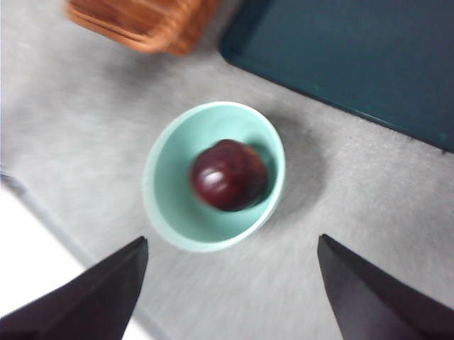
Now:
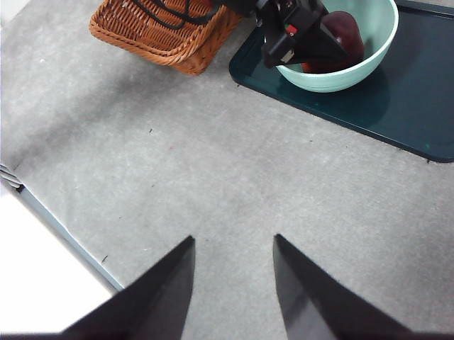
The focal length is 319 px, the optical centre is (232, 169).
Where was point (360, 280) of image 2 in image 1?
hidden
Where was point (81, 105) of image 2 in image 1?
[68, 96]
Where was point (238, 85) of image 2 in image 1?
[230, 66]
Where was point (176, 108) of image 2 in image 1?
[165, 96]
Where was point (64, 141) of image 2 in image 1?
[55, 136]
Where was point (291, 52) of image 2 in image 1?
moved
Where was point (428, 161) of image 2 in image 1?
[444, 152]
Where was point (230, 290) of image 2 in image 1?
[228, 296]
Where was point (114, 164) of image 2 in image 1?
[106, 161]
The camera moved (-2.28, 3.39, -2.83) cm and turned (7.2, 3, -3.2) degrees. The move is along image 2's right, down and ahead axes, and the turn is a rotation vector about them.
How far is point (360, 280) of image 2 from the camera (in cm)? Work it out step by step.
Match in image 1: hidden, so can't triangulate
Estimated depth ≈ 25.7 cm
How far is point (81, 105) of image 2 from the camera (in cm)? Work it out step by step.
Match in image 1: (68, 96)
Lens distortion: small
Corrected for the turn = (68, 96) rotated by (-7.2, -3, 3.2) degrees = (54, 126)
Parallax in x = 54 − 81 = -27 px
Pixels from centre = 54 − 232 = -178 px
Depth = (focal length × move right − pixels from centre × move ahead) ÷ parallax = (319 × (-2.28) − (-178) × (-2.83)) ÷ (-27) = (-727.32 − 503.74) ÷ (-27) = -1231.06 ÷ (-27) = 45.6 cm
